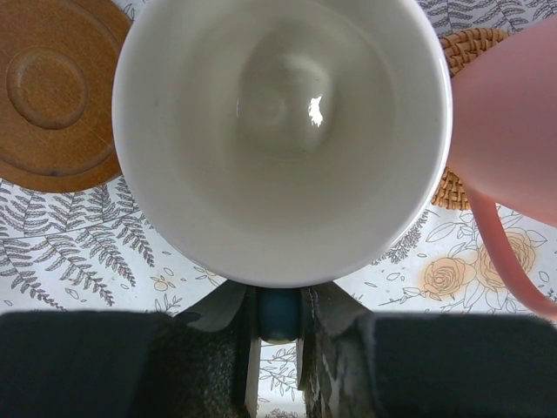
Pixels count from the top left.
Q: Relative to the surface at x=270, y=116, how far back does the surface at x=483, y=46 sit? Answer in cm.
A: About 3.4 cm
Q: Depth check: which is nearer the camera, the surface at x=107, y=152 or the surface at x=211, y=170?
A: The surface at x=211, y=170
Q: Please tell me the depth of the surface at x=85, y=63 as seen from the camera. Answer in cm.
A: About 17.1 cm
